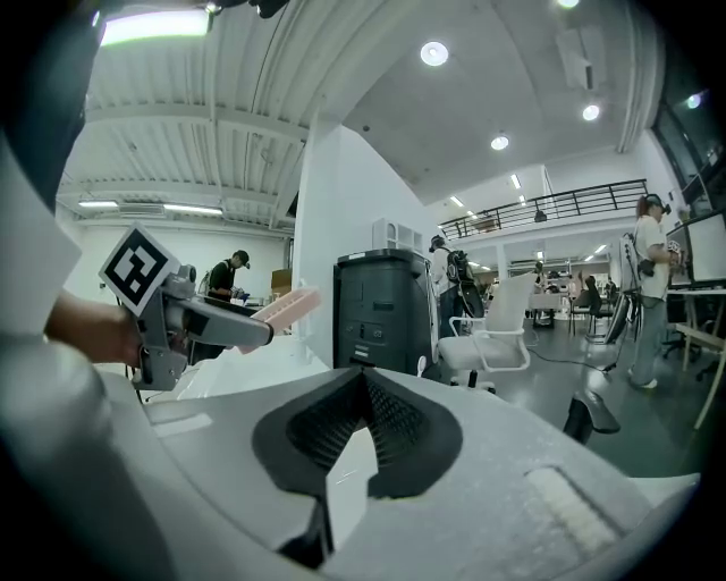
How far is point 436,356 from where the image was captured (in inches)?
44.80

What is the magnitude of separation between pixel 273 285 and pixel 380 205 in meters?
2.01

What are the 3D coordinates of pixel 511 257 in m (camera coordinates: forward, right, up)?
(4.448, 4.688, 0.920)

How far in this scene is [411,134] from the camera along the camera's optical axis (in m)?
3.97

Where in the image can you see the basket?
[283,306]

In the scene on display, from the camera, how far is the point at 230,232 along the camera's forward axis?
3258 millimetres

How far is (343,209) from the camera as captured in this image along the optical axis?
7.236 ft

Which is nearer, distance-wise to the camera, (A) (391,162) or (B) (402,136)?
(B) (402,136)

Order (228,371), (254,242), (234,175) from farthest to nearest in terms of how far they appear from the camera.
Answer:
(254,242), (234,175), (228,371)

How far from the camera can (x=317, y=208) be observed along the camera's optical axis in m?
1.09

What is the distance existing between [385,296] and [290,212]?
121.51 inches

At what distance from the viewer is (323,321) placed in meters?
1.10

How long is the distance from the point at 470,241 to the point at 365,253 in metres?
5.70

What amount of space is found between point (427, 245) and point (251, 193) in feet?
11.31

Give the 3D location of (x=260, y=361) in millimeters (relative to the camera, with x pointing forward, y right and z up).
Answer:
(619, -431, -315)

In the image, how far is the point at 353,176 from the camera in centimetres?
231.9

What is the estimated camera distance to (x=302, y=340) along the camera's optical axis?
637 mm

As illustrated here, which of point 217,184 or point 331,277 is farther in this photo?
point 217,184
